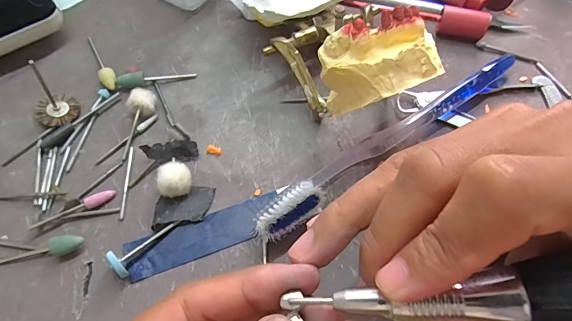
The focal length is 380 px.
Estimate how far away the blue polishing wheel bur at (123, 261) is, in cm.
19.5
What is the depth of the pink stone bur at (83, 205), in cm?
20.7
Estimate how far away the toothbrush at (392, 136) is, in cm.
21.5
